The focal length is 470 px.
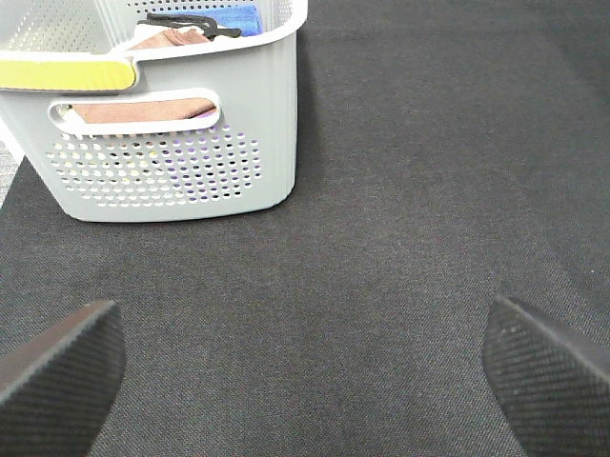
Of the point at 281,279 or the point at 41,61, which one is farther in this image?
the point at 281,279

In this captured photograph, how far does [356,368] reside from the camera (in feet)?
1.15

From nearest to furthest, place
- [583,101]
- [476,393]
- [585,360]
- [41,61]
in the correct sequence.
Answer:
[585,360], [41,61], [476,393], [583,101]

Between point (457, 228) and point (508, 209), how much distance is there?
0.06m

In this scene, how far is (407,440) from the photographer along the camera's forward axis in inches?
12.52

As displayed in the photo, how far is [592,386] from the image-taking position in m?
0.08

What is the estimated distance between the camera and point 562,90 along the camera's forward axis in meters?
0.55

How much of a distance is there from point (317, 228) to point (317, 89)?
210 millimetres

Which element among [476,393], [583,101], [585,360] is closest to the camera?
[585,360]

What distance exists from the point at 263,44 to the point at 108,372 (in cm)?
24.6

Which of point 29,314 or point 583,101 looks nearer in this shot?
point 29,314

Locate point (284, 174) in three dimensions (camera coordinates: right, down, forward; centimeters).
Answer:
(-1.7, -3.0, 41.9)

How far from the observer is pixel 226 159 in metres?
0.38

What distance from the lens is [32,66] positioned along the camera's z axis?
294 millimetres

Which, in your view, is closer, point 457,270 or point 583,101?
point 457,270

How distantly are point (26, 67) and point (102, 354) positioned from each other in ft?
0.86

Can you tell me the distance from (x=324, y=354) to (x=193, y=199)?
6.84 inches

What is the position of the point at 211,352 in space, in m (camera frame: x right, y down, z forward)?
(-0.070, 0.111, 0.359)

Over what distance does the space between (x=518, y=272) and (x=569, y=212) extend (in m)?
0.09

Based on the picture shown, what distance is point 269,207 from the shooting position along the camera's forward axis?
1.463ft

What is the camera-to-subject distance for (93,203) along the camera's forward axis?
41.2 cm

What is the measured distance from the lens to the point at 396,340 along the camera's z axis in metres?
0.36

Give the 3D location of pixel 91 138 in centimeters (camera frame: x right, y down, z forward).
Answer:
(-15.6, -5.1, 35.0)
